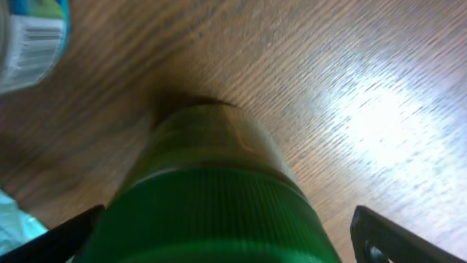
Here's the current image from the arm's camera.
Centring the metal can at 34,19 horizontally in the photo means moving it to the right.
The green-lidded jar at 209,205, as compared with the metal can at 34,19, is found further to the right in the image.
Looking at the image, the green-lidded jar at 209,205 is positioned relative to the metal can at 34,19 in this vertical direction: down.
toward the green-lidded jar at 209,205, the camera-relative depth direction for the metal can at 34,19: closer
